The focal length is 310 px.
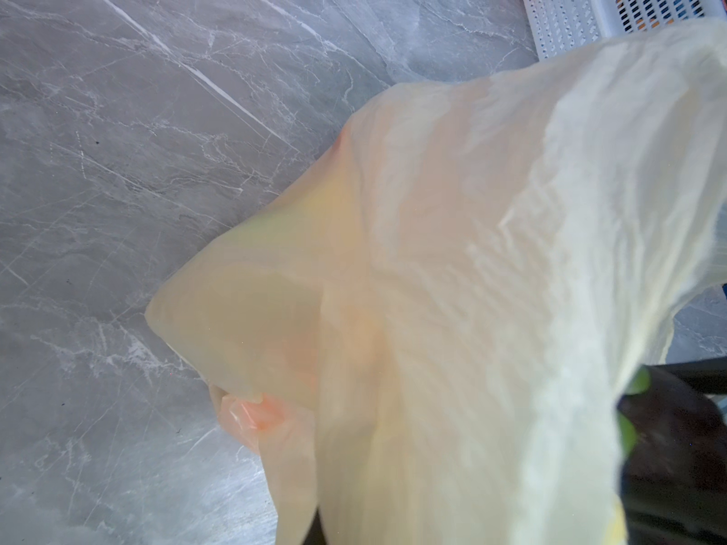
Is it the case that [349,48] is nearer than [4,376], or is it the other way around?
[4,376]

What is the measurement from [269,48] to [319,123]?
9.3 cm

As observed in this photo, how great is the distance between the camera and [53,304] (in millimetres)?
228

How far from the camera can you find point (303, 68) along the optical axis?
331mm

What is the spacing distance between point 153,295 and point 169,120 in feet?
0.501

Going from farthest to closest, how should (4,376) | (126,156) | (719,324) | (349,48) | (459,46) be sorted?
(719,324)
(459,46)
(349,48)
(126,156)
(4,376)

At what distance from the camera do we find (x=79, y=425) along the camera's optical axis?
0.220 meters

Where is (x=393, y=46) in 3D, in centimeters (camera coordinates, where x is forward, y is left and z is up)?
(37.6, -3.7, 26.3)

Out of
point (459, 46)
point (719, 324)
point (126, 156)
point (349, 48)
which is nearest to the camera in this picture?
point (126, 156)

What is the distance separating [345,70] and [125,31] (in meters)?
0.215

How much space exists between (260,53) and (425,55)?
0.676ft

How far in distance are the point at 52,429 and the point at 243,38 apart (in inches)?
14.28

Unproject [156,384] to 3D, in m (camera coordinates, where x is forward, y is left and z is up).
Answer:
(0.239, 0.163, -0.083)

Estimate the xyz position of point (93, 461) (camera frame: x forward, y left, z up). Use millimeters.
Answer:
(219, 195, -128)

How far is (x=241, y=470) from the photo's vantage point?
0.246 metres

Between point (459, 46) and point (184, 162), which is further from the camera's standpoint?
point (459, 46)

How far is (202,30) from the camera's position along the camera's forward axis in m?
0.304

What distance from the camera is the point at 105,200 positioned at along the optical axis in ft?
0.821

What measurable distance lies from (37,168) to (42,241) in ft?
0.189

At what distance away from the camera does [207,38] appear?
0.997ft

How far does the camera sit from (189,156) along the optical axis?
277 millimetres

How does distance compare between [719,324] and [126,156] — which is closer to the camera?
[126,156]

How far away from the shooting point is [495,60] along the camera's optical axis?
0.426 meters
